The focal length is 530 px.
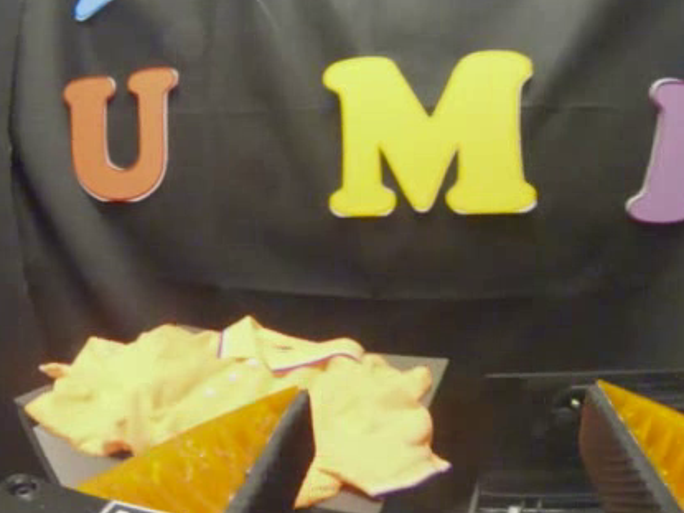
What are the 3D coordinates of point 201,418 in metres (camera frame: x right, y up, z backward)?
(-0.129, -0.164, -0.439)

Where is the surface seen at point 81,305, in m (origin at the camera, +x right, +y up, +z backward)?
(-0.629, -0.153, -1.157)

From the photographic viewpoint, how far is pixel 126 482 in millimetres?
101

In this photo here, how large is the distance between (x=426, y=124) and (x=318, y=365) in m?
0.519

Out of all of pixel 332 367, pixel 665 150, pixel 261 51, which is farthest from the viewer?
pixel 261 51

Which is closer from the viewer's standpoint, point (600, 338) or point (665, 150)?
point (665, 150)

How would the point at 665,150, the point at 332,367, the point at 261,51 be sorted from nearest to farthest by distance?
the point at 332,367
the point at 665,150
the point at 261,51

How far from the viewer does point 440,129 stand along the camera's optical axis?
857 mm

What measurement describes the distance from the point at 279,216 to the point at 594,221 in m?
0.564

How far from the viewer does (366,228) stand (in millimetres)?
942

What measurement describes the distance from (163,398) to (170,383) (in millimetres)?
29

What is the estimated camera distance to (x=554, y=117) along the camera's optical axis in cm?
80.5

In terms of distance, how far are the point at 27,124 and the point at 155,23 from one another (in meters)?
0.437

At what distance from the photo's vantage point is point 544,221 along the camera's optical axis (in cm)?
86.4

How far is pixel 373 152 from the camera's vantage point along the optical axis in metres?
0.897

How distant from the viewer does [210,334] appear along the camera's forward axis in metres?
0.641

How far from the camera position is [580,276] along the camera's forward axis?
875 millimetres

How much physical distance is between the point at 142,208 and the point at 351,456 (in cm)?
82.5

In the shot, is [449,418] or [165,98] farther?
[165,98]

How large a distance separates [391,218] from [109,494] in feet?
2.806

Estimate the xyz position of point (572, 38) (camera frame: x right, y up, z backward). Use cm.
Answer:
(37.2, 41.1, -74.8)

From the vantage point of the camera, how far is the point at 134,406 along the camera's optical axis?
425mm
